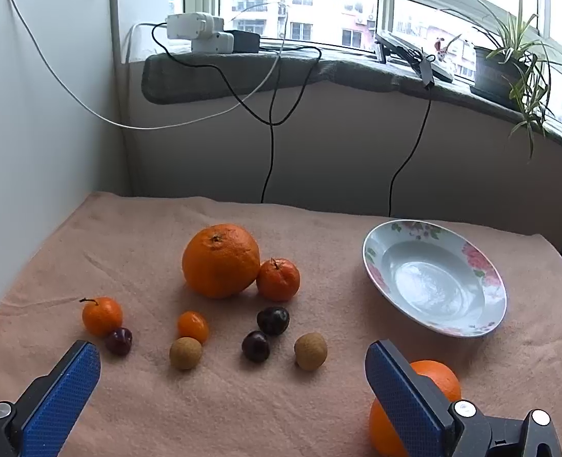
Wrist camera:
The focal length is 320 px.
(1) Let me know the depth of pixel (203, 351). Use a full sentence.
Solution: The distance between the lens and pixel (203, 351) is 23.8 centimeters.
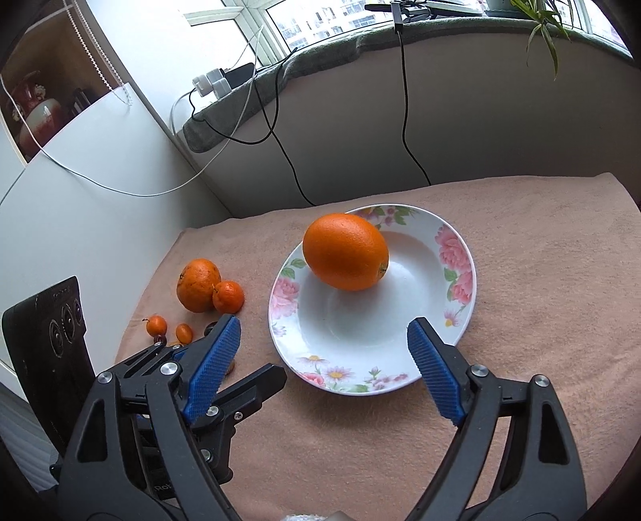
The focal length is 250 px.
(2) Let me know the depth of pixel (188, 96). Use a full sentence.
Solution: The distance between the lens and pixel (188, 96) is 47.2 centimeters.
